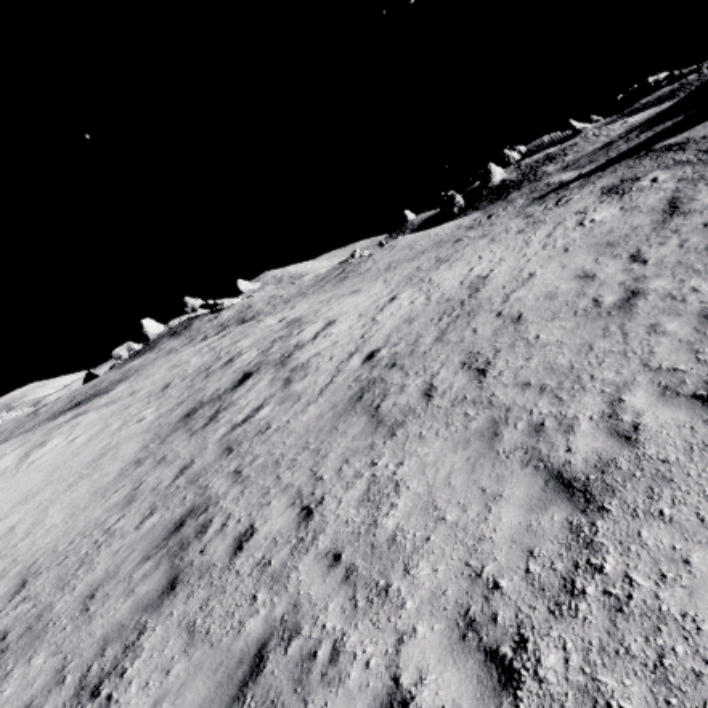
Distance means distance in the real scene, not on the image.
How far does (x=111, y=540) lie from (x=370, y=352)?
7011 millimetres

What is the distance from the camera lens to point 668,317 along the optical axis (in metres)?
8.39

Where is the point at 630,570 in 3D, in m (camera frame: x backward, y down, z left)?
(-4.88, 2.01, -2.61)

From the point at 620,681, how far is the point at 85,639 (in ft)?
23.5

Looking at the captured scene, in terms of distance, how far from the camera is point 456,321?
13030 mm

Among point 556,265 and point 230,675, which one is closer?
point 230,675

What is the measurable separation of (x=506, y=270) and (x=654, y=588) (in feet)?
38.5

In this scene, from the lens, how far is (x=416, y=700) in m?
4.87

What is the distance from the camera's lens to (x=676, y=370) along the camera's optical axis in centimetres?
707

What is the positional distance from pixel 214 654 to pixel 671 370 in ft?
22.9

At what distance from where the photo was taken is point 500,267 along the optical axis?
15.9 meters

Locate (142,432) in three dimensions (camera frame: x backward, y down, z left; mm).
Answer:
(-15703, 2143, 5999)

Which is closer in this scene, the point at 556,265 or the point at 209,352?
the point at 556,265

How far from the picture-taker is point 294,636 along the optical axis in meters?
6.26

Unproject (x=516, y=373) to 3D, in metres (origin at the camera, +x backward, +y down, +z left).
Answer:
(-9.20, 0.32, -2.97)

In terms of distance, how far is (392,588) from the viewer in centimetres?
615

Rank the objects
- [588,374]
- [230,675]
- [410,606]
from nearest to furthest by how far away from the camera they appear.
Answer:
[410,606] < [230,675] < [588,374]

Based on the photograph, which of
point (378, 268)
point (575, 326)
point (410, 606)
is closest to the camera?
point (410, 606)

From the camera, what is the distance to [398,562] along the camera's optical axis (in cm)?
646

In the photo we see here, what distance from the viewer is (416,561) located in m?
6.34

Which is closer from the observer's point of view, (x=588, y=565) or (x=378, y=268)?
(x=588, y=565)

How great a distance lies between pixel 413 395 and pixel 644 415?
456cm

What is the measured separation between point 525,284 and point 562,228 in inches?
201
